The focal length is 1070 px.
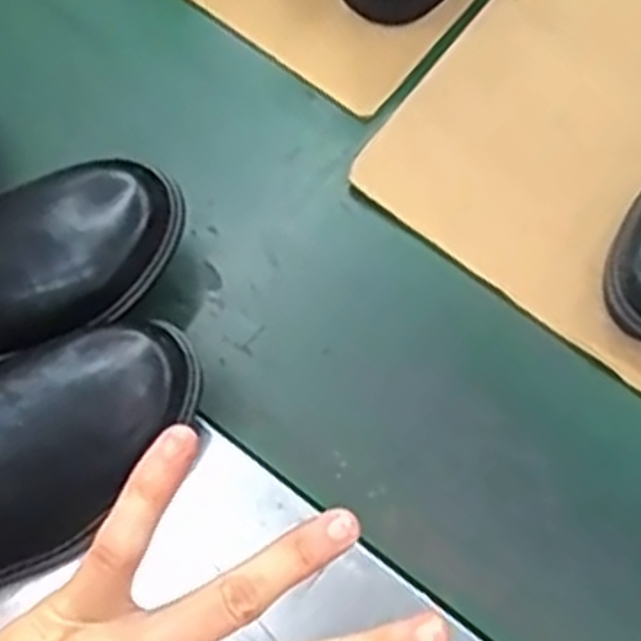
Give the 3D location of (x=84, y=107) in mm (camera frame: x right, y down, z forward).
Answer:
(-153, -138, 709)

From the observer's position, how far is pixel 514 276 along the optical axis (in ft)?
2.176

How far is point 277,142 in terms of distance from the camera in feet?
2.305

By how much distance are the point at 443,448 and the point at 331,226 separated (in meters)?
0.159

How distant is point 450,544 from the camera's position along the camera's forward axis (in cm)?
61.4

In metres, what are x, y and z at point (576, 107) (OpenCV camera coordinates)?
(0.161, -0.133, 0.677)

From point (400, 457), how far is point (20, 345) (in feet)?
0.736

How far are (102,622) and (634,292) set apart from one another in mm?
407

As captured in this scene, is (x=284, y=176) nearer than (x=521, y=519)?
No

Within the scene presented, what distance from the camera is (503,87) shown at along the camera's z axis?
0.684 m

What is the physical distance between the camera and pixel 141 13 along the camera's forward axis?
73.2 centimetres

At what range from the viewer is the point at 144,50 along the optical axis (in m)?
0.722

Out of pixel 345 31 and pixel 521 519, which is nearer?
pixel 521 519

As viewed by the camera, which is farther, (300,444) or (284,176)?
(284,176)

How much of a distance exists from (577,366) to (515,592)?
0.468 ft

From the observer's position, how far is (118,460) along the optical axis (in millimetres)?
562

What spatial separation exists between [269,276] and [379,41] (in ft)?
0.585

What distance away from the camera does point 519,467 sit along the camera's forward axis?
2.083 feet

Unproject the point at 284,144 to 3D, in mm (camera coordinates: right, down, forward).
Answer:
(-23, -113, 702)

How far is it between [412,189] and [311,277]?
0.276 feet

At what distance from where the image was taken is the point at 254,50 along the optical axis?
0.718 metres
